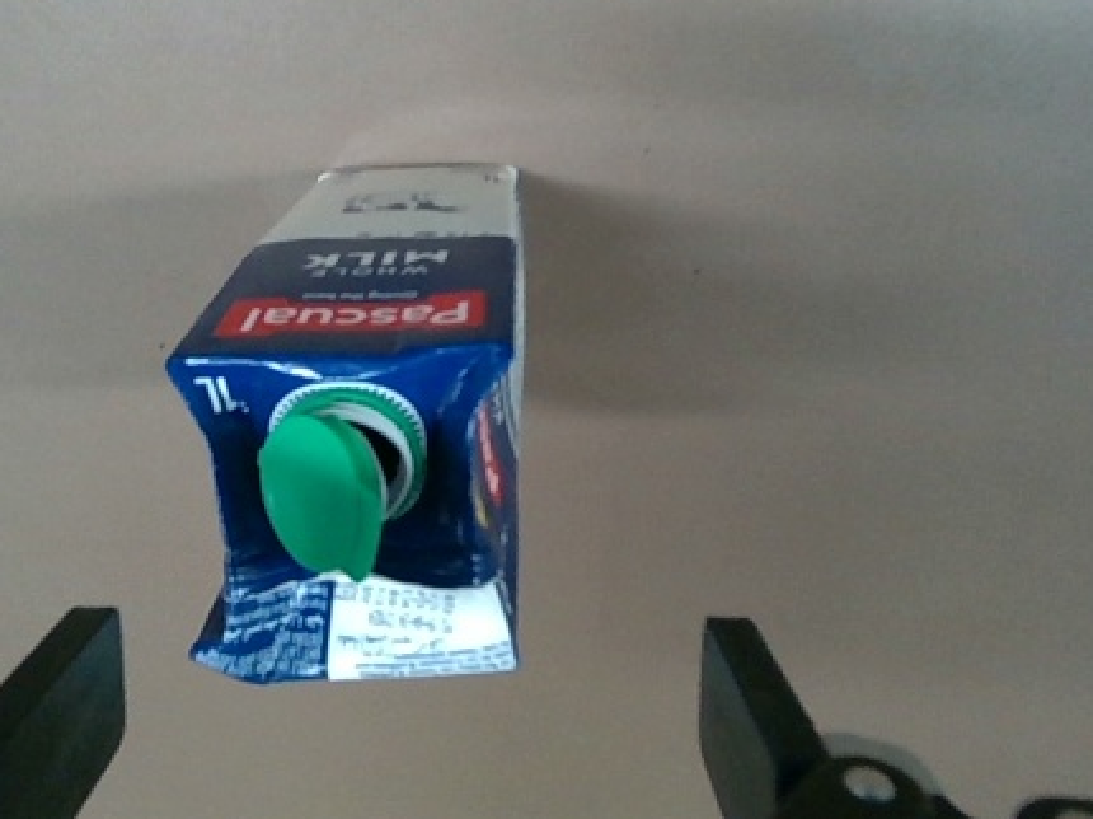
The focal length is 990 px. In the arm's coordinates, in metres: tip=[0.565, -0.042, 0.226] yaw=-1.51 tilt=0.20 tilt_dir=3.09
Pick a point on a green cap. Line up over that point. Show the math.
Green cap: pixel (329, 489)
Spot straight below the gripper: (426, 574)
Gap right in the image ≈ -0.017 m
Gap up in the image ≈ 0.023 m
Image right, in the arm's axes = (cos(yaw), sin(yaw)) = (cos(-1.51), sin(-1.51)) = (0.061, -0.998)
Image up, in the arm's axes = (-sin(yaw), cos(yaw)) = (0.998, 0.061)
Move = gap right * image right + gap up * image up = -0.017 * (0.061, -0.998) + 0.023 * (0.998, 0.061) = (0.022, 0.018) m
New position = tip + move = (0.565, -0.042) + (0.022, 0.018) = (0.587, -0.024) m
Distance to move = sqrt(0.022^2 + 0.018^2) = 0.028 m
Lined up before the move (within 0.02 m)? 0.028 >= 0.02, so no
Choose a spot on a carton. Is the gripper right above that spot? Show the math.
Carton: pixel (346, 375)
Spot straight below the gripper: (426, 574)
Gap right in the image ≈ -0.015 m
Gap up in the image ≈ 0.039 m
Image right, in the arm's axes = (cos(yaw), sin(yaw)) = (cos(-1.51), sin(-1.51)) = (0.061, -0.998)
Image up, in the arm's axes = (-sin(yaw), cos(yaw)) = (0.998, 0.061)
Move = gap right * image right + gap up * image up = -0.015 * (0.061, -0.998) + 0.039 * (0.998, 0.061) = (0.038, 0.017) m
New position = tip + move = (0.565, -0.042) + (0.038, 0.017) = (0.603, -0.025) m
Distance to move = sqrt(0.038^2 + 0.017^2) = 0.042 m
Lined up (within 0.02 m)? 0.042 >= 0.02, so no
